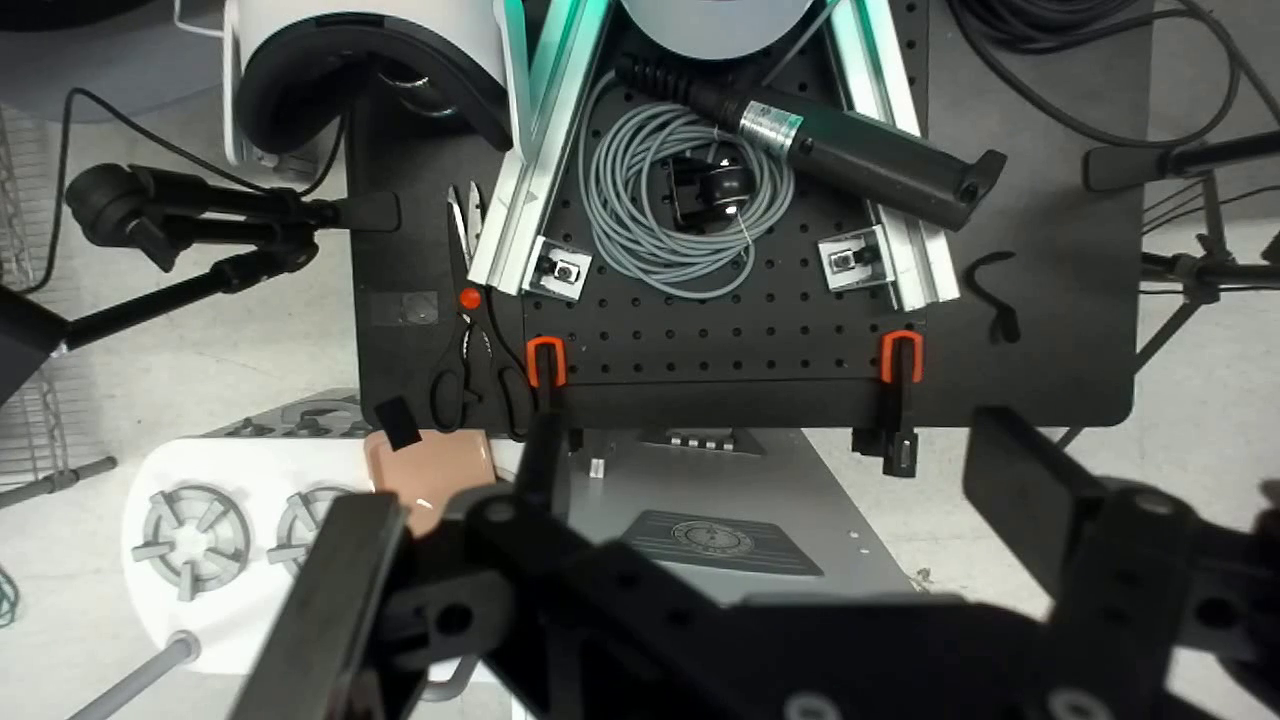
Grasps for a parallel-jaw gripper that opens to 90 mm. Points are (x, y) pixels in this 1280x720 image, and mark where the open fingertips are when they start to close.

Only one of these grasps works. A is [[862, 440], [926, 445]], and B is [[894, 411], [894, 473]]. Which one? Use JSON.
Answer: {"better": "A", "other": "finger_hits_object"}

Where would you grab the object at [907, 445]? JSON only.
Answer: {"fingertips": [[870, 399], [918, 401]]}

